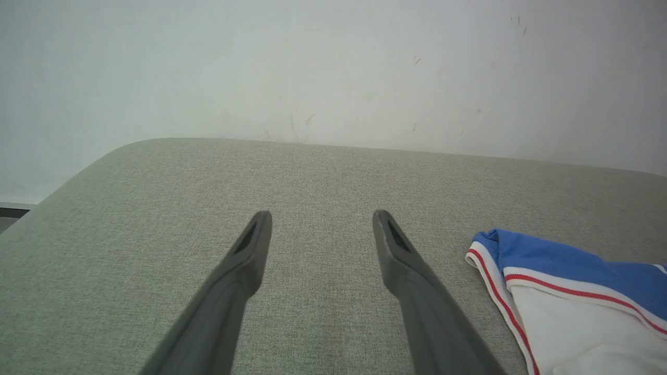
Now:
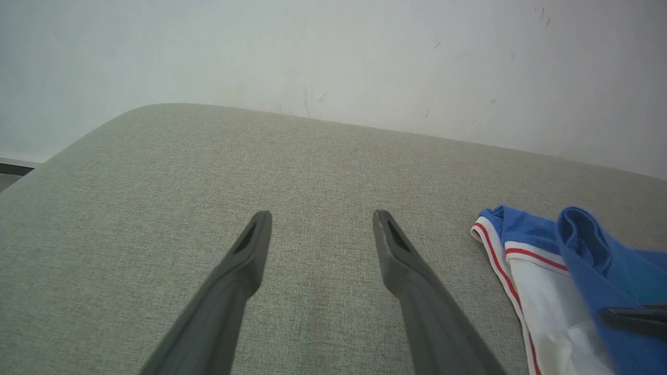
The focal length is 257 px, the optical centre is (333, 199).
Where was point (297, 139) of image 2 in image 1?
[283, 169]
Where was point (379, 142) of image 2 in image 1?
[366, 165]
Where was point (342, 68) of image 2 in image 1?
[325, 90]
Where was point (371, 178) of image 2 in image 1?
[359, 207]
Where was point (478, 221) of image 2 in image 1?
[472, 246]
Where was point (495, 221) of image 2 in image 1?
[491, 246]
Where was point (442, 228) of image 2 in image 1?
[436, 257]
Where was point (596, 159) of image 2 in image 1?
[587, 159]
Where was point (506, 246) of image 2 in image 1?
[505, 272]
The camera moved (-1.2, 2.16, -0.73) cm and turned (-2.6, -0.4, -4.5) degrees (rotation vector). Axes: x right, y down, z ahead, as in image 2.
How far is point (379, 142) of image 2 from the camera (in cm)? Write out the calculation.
Match in image 1: (366, 165)
Lens distortion: small
Without the rotation = (366, 165) rotated by (2.6, 0.4, 4.5) degrees = (371, 156)
Parallax in y = 156 − 142 = 14 px
Pixels from centre = 156 − 199 = -43 px
Depth = (focal length × move down − pixels from centre × move ahead) ÷ parallax = (257 × 2.16 − (-43) × (-0.73)) ÷ 14 = (555.12 − 31.39) ÷ 14 = 523.73 ÷ 14 = 37.4 cm
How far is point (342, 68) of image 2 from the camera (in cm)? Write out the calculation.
Match in image 1: (325, 90)
Lens distortion: small
Without the rotation = (325, 90) rotated by (2.6, 0.4, 4.5) degrees = (336, 76)
Parallax in y = 76 − 68 = 8 px, too small to triangulate
Depth ≈ 52.8 cm
